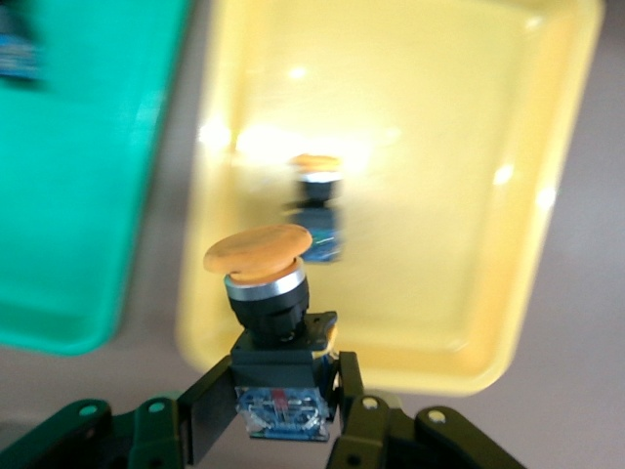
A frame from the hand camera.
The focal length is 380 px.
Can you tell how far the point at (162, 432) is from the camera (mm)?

About 98mm from the camera.

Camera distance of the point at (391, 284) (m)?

The camera is 0.317m from the point at (391, 284).

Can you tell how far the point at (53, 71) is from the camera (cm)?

26.0cm from the camera.

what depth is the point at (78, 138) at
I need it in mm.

Depth: 269mm.

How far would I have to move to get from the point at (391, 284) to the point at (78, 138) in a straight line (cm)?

About 26.3cm apart.

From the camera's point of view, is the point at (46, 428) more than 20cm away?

No

